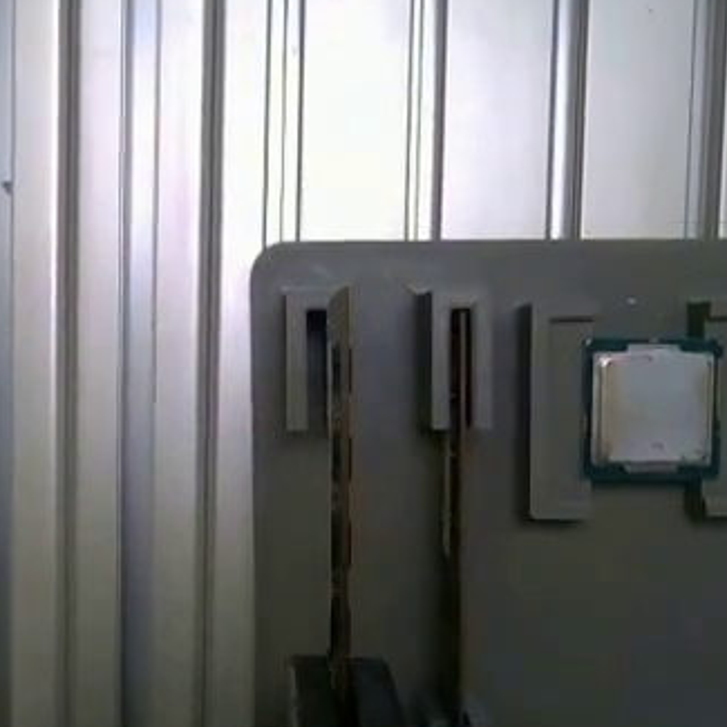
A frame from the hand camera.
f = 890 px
A crop window starts centred on the image; to bring it closer to the square processor, should it slide right or left? Return JSON.

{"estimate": "right"}

In a left-right mirrored copy of this photo, which side shows the gray parts tray seen at <643, 620>, right or left? Return JSON.

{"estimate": "left"}

